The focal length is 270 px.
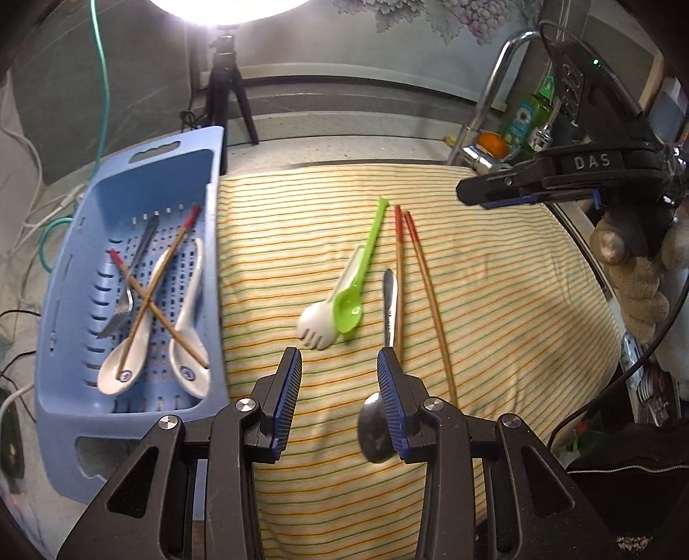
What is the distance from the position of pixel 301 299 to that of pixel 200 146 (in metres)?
0.21

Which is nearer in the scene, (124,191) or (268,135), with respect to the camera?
(124,191)

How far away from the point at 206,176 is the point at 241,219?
0.08 meters

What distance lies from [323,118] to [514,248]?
0.37m

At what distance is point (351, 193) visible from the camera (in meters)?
0.29

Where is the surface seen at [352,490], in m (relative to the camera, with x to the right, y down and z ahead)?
(0.008, 0.133, 0.136)

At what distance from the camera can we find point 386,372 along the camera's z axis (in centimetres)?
10.0

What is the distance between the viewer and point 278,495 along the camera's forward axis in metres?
0.13

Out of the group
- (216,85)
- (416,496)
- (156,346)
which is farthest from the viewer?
(216,85)

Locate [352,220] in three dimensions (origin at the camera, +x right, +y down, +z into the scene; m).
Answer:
(0.013, -0.067, 0.264)

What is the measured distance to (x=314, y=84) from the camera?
0.38 metres

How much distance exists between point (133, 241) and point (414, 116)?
53.1cm

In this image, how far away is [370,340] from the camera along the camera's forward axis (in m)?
0.20

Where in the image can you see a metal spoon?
[390,302]

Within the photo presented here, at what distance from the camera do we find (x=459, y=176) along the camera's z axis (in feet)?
1.16

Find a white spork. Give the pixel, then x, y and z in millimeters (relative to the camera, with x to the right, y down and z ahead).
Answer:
[321,321], at (-14, 26, 196)

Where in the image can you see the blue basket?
(56,328)

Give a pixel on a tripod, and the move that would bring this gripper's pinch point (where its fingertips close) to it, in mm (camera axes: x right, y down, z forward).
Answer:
(224,91), offset (-150, -290, 121)

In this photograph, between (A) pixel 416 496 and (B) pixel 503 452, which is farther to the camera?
(A) pixel 416 496

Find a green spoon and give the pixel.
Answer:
(360,276)

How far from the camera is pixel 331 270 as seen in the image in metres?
0.23

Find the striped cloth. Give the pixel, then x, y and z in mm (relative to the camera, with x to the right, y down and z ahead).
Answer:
(495,302), at (157, 16, 234)

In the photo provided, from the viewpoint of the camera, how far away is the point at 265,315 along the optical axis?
0.638 ft
